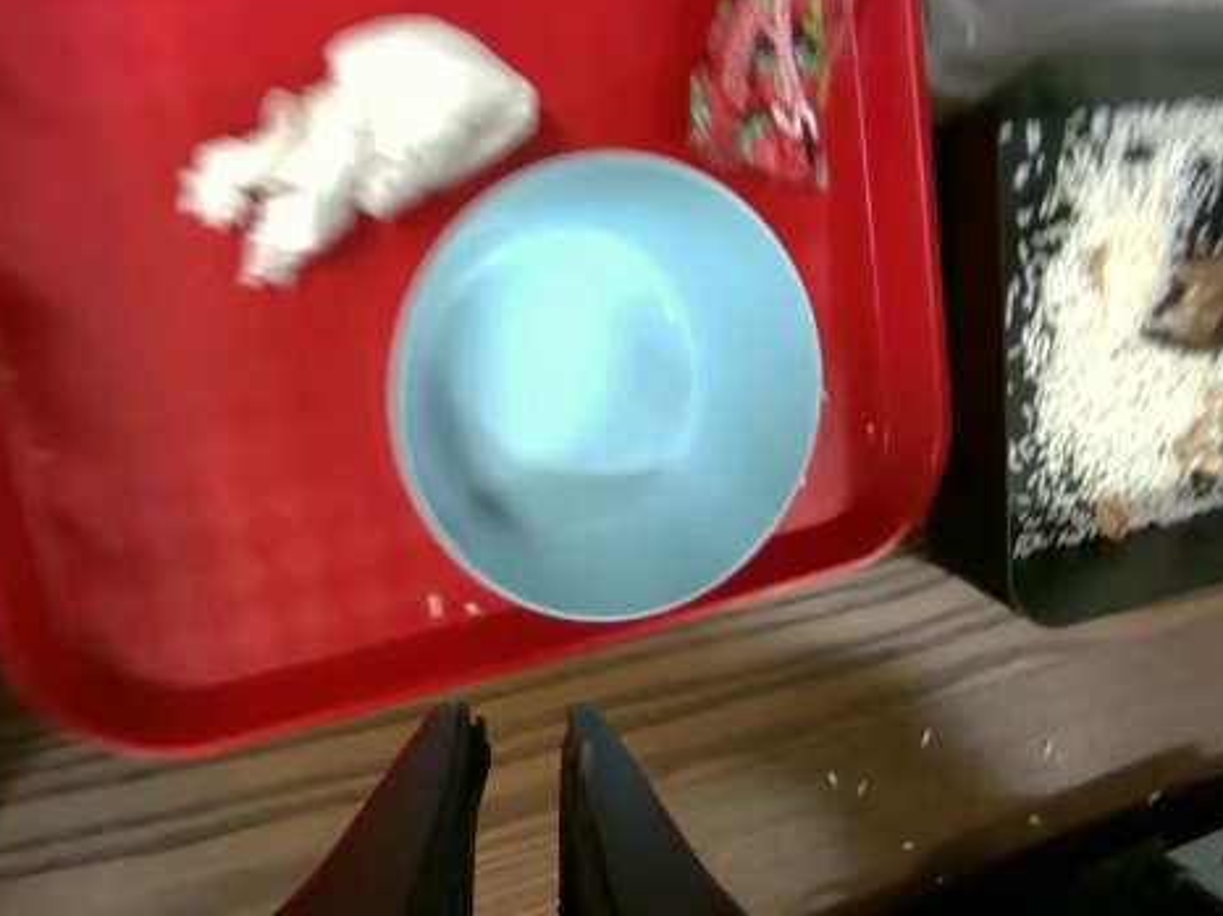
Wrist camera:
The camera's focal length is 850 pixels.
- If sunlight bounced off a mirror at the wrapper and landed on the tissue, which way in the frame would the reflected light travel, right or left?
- Left
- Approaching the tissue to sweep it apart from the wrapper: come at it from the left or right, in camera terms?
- Right
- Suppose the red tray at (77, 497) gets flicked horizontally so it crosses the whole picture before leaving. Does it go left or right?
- Right
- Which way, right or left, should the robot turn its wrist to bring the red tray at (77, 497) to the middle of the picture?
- Left
